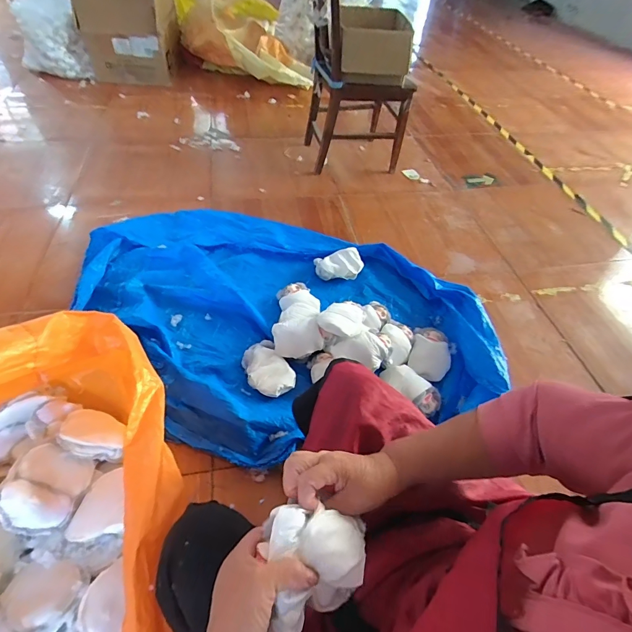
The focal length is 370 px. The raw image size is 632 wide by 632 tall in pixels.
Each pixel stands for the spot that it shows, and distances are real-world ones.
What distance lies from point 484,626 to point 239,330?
104.7 cm

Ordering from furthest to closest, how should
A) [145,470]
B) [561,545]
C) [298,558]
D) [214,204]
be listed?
[214,204]
[145,470]
[298,558]
[561,545]

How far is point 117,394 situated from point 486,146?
7.271 ft

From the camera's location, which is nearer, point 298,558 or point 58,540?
point 298,558

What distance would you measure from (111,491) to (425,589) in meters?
0.63

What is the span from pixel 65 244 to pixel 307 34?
189.8 cm

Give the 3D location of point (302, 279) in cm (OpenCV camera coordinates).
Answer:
(-5.2, -13.7, 135.9)

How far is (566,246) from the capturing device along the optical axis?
5.292 feet

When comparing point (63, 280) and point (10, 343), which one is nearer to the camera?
point (10, 343)

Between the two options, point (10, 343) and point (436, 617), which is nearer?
point (436, 617)

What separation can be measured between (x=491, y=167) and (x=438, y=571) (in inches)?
82.05

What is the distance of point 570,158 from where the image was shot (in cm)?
207.6

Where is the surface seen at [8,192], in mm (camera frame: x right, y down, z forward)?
(-1310, -528, 1554)

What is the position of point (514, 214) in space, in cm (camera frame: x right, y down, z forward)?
(91.9, -46.9, 169.3)

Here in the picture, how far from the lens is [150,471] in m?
0.65

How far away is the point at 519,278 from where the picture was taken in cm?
144.8

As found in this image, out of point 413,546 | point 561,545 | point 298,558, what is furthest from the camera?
point 413,546

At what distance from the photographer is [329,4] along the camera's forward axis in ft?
4.20

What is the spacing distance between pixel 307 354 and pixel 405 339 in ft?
1.04

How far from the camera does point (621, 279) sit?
4.738 feet

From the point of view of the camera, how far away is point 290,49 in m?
2.35

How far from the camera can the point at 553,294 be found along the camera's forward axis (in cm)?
138.4

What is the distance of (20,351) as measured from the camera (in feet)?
2.28
